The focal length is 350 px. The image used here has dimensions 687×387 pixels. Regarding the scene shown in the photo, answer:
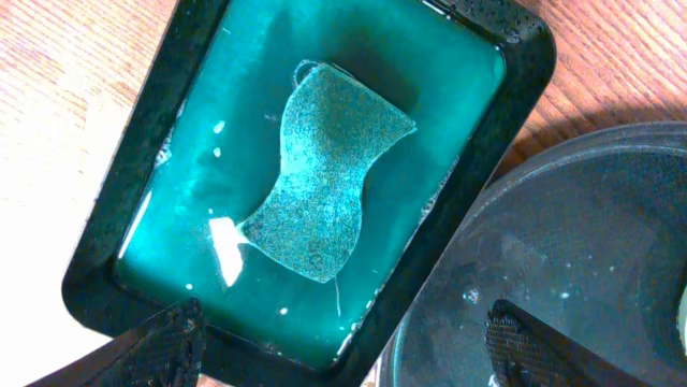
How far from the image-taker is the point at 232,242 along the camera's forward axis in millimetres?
234

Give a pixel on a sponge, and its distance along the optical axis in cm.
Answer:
(322, 184), 22.5 cm

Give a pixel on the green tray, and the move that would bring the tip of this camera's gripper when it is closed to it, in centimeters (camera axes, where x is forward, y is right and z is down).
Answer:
(140, 184), offset (11.9, -12.7, -3.9)

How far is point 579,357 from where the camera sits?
6.4cm

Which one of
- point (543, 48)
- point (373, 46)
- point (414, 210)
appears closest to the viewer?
point (543, 48)

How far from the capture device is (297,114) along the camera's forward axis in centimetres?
21.5

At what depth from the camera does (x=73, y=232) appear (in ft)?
0.745

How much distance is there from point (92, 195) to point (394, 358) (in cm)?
23.6

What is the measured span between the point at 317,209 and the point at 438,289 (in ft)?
0.347

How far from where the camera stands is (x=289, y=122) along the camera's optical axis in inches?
8.50

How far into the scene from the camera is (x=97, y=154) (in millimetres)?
218

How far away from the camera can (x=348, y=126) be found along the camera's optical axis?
0.713 feet

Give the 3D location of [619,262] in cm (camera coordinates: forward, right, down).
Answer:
(25.6, 20.2, 5.1)

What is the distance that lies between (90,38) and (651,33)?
0.352 m

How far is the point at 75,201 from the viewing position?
223 millimetres

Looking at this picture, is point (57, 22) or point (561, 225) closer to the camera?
point (57, 22)

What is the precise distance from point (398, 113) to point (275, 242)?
11.7 centimetres

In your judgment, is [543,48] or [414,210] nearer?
[543,48]

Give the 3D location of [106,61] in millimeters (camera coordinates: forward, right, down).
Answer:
(207, -145, -79)
